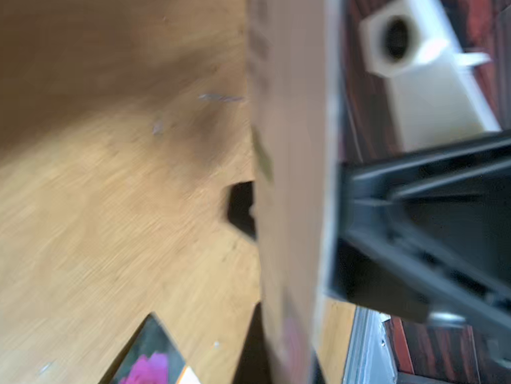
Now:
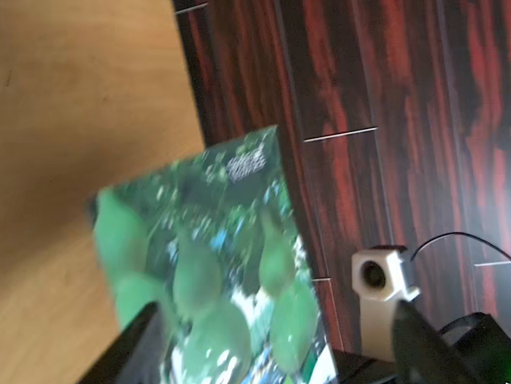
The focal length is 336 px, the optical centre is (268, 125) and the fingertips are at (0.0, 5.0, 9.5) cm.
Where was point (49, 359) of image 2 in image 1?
[97, 248]
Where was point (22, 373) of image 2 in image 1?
[58, 264]
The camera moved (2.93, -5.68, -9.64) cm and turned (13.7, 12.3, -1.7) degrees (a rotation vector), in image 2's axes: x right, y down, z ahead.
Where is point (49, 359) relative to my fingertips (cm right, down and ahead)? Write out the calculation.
In image 1: (97, 248)
Lens distortion: small
Without the rotation = (97, 248) rotated by (-13.7, -12.3, 1.7) degrees = (-49, 374)
Disparity in x = -49 - 49 = -98 px
Pixels from centre = -49 - 268 = -317 px
Depth = (focal length × move right - pixels from centre × move ahead) / disparity = (336 × 2.93 - (-317) × (-9.64)) / (-98) = (984.48 - 3055.88) / (-98) = -2071.4 / (-98) = 21.1 cm
Right of the camera ≈ -13.8 cm
Down from the camera ≈ 13.8 cm
From the fingertips = (right, down, depth) - fingertips = (-13.8, 13.8, 21.1) - (0.0, 5.0, 9.5) = (-13.8, 8.8, 11.6) cm
Between the fingers? no
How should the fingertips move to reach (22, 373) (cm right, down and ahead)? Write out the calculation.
In image 1: (58, 264)
Lens distortion: small
Without the rotation = (58, 264) rotated by (-13.7, -12.3, 1.7) degrees = (-117, 405)
Disparity in x = -117 - 22 = -139 px
Pixels from centre = -117 - 268 = -385 px
Depth = (focal length × move right - pixels from centre × move ahead) / disparity = (336 × 2.93 - (-385) × (-9.64)) / (-139) = (984.48 - 3711.4) / (-139) = -2726.92 / (-139) = 19.6 cm
Right of the camera ≈ -14.5 cm
Down from the camera ≈ 13.6 cm
From the fingertips = (right, down, depth) - fingertips = (-14.5, 13.6, 19.6) - (0.0, 5.0, 9.5) = (-14.5, 8.6, 10.1) cm
Between the fingers? no
